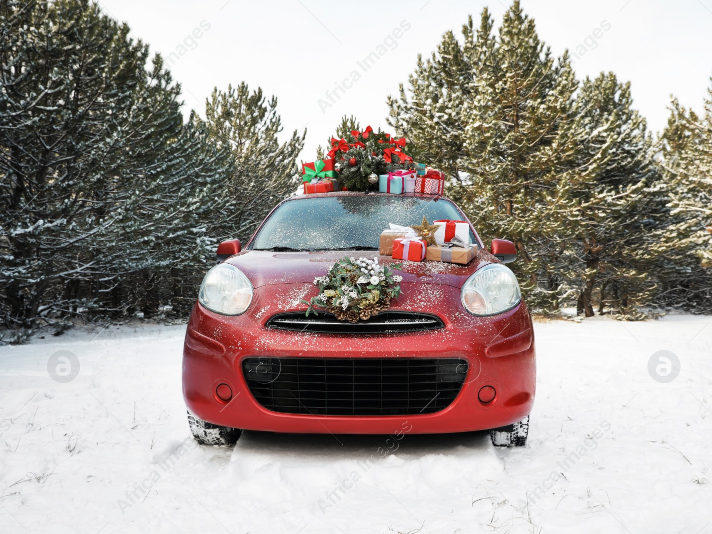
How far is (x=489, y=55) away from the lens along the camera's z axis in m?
16.0

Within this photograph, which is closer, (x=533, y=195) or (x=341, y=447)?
(x=341, y=447)

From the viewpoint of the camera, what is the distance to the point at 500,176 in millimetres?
14767

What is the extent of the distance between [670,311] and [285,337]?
31.4 m

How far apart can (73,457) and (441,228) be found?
2.48 m

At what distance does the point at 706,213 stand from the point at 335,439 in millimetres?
16989

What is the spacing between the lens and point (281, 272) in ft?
9.32

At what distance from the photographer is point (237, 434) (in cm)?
307

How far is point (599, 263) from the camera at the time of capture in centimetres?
1990

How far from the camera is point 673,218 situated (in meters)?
22.3

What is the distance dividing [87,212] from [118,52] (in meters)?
4.07

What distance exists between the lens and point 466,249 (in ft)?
9.87

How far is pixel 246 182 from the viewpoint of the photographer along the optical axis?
21.3m

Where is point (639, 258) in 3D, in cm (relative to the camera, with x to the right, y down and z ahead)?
(1077, -32, 1888)

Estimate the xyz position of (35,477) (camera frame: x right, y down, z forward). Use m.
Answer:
(-1.54, 1.02, 2.44)

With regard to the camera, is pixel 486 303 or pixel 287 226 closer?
pixel 486 303

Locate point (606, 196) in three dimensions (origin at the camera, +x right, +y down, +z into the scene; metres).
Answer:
(8.71, -2.45, 17.29)

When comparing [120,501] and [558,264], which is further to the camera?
[558,264]

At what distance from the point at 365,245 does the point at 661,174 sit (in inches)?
903

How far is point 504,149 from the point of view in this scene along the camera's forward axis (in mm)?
15511

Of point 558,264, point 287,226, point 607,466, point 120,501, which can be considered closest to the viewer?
point 120,501

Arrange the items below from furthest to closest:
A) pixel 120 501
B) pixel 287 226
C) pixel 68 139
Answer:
1. pixel 68 139
2. pixel 287 226
3. pixel 120 501

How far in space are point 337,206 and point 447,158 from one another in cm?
1385
